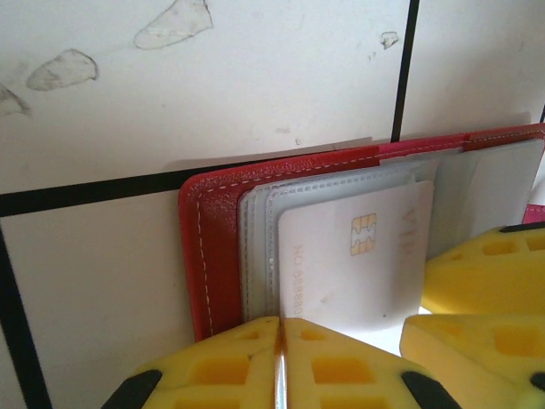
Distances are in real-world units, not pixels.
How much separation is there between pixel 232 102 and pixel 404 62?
0.178 ft

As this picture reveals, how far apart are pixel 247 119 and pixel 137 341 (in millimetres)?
56

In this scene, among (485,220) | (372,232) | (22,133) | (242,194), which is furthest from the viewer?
(485,220)

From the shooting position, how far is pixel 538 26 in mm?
129

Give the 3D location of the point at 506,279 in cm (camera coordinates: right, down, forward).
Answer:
(7.3, 2.4, 10.8)

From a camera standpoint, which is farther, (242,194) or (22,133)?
(242,194)

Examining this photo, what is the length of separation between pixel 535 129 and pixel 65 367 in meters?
0.18

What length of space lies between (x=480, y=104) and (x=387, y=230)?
0.213ft

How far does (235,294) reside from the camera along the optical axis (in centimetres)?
8.4

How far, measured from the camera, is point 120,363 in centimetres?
7.9

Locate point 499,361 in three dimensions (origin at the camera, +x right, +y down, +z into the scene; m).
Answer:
(0.050, 0.035, 0.077)

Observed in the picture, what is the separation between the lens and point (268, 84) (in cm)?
7.7

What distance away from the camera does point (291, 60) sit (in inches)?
3.08

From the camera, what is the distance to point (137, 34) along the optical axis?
0.198 feet

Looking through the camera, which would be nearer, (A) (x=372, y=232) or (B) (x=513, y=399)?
(B) (x=513, y=399)

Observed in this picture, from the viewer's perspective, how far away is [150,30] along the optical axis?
2.42 inches

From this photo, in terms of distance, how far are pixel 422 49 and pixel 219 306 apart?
0.09 m

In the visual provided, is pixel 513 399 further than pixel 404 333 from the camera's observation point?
No

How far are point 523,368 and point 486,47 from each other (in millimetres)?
99

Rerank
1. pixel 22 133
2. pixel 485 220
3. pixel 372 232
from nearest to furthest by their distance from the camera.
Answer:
pixel 22 133 < pixel 372 232 < pixel 485 220

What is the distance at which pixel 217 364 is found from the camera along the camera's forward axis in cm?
7.1

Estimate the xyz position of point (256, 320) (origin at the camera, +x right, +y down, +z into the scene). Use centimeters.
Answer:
(-0.4, 2.8, 8.5)

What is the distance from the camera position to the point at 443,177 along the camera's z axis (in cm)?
11.3
